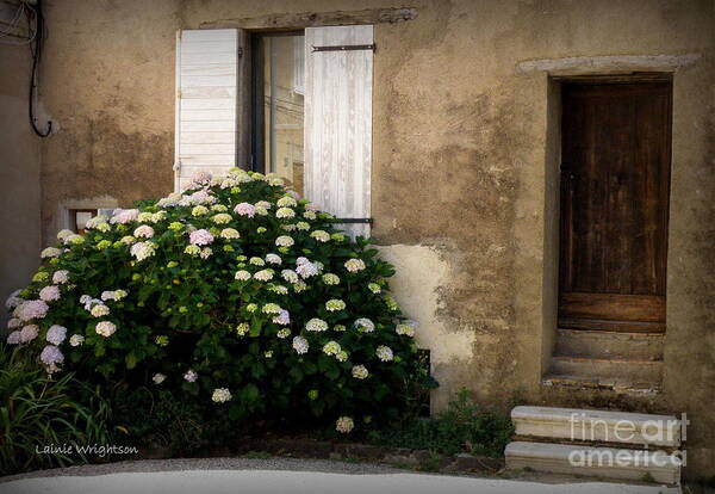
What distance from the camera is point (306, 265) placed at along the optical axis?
6070 millimetres

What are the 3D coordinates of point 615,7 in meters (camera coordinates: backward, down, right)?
(-6.29, -1.69, 1.82)

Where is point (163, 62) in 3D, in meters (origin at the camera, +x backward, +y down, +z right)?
(-7.45, -1.54, -1.62)

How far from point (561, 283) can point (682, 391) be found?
1.27 m

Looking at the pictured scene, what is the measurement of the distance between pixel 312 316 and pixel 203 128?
2.06 meters

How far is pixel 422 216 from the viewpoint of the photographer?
22.4ft

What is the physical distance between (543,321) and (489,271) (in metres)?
0.54

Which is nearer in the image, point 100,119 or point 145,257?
point 145,257

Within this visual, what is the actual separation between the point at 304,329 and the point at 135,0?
3375 millimetres

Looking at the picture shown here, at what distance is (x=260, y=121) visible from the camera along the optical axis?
7.51 metres

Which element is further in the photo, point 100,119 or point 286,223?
point 100,119

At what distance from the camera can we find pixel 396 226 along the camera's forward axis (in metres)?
6.89

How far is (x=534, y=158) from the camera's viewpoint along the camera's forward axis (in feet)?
21.3

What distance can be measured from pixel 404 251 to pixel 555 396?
1560mm

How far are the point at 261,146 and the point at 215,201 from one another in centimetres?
127

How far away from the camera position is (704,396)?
20.1ft

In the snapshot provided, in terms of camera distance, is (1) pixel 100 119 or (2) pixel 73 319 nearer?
(2) pixel 73 319

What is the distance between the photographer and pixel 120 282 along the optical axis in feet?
20.2

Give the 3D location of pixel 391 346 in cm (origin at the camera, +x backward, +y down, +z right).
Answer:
(-656, 73, 25)

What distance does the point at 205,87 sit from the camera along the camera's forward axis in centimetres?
730

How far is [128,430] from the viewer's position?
604cm
